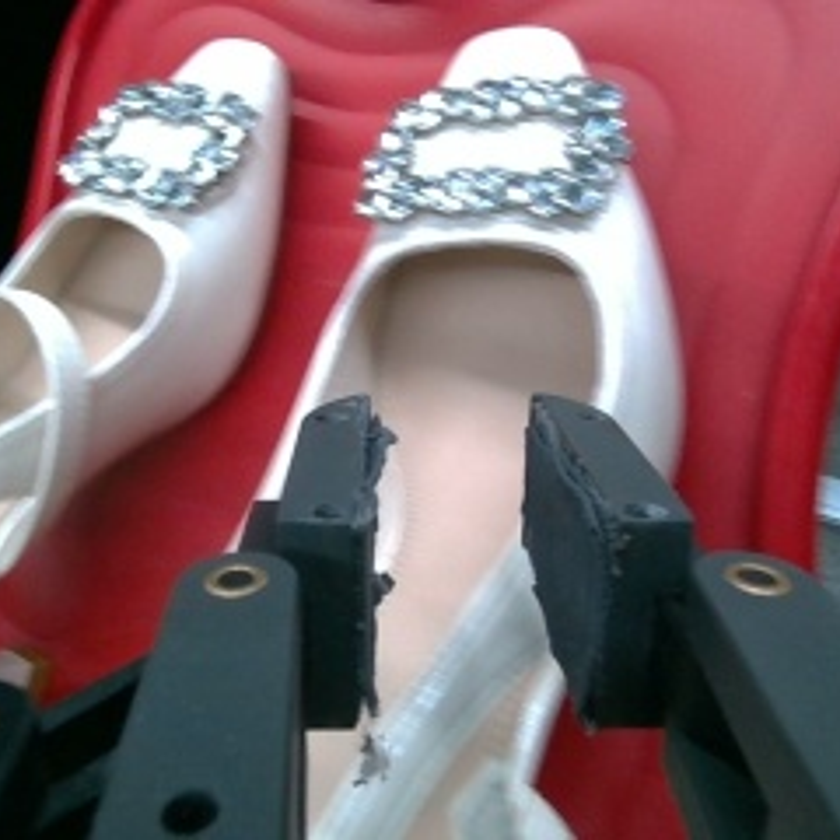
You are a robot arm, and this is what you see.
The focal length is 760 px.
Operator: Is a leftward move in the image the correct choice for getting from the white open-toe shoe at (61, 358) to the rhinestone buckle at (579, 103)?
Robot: no
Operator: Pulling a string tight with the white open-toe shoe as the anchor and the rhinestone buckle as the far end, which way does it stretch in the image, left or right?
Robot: right
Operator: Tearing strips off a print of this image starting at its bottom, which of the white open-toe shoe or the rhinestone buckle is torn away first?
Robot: the white open-toe shoe
